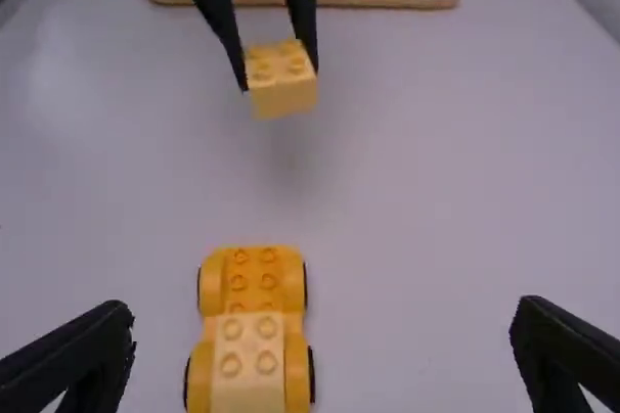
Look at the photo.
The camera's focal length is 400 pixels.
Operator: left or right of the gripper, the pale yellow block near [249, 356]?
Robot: Left.
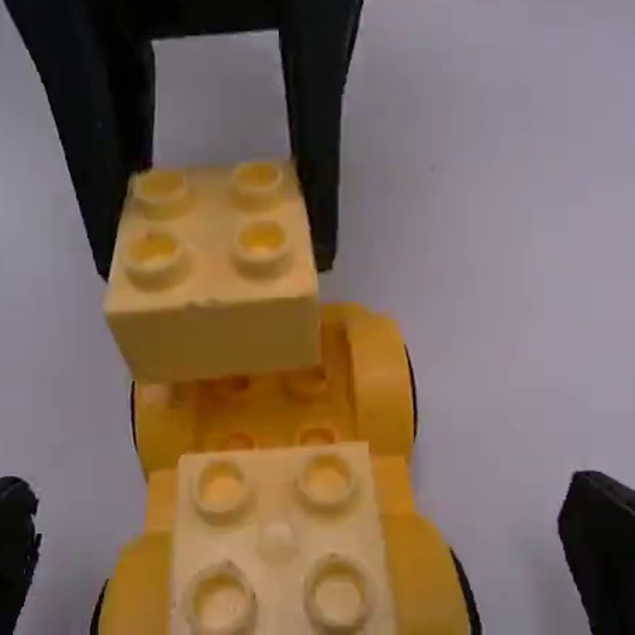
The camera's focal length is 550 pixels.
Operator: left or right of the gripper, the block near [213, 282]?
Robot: Left.
